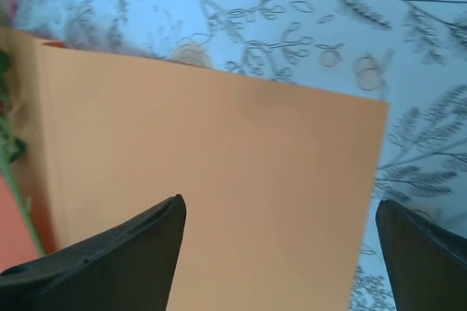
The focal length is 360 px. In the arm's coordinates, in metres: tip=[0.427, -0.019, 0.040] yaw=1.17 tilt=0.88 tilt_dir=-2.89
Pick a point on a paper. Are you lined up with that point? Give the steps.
Paper: at (271, 161)
Where the gripper would land if it went straight down: (314, 192)
Gap right in the picture ≈ -0.025 m
Gap up in the picture ≈ 0.012 m
Picture right, in the arm's axes = (cos(yaw), sin(yaw)) = (cos(1.17), sin(1.17)) = (0.390, 0.921)
Picture up, in the arm's axes = (-sin(yaw), cos(yaw)) = (-0.921, 0.390)
Move = gap right × picture right + gap up × picture up = -0.025 × (0.390, 0.921) + 0.012 × (-0.921, 0.390) = (-0.021, -0.018) m
Goal = tip + move = (0.427, -0.019) + (-0.021, -0.018) = (0.406, -0.037) m
Distance to move = √((-0.021)² + (-0.018)²) = 0.028 m
Lined up (within 0.02 m)? 0.028 ≥ 0.02, so no
